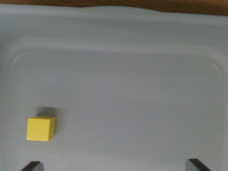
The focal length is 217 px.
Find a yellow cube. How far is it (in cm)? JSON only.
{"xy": [41, 128], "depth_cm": 43.6}
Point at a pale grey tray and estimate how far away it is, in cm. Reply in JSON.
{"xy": [124, 92], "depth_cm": 48.6}
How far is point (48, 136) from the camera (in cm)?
43.9
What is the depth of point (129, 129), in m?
0.48
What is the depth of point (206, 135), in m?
0.49
